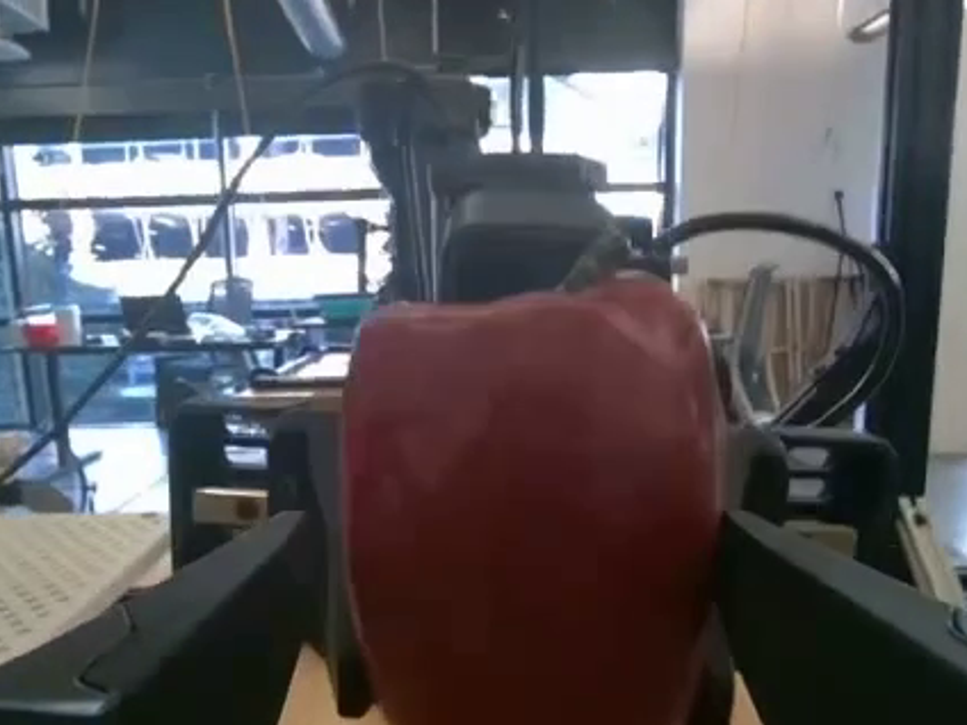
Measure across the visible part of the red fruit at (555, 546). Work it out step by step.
True size ≈ 5.1 cm
Opposite edges: (347, 546), (714, 546)
Size in the image = 714 - 347 = 367 px
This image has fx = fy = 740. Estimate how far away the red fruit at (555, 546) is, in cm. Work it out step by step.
Depth = focal length × true size / size in the image = 740 × 5.1 / 367 = 10.3 cm
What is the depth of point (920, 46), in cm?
49.3
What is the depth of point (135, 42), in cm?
389.8
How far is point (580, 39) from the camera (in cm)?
398.9
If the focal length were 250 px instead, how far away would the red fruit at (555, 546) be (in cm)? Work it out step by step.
Depth = focal length × true size / size in the image = 250 × 5.1 / 367 = 3.5 cm
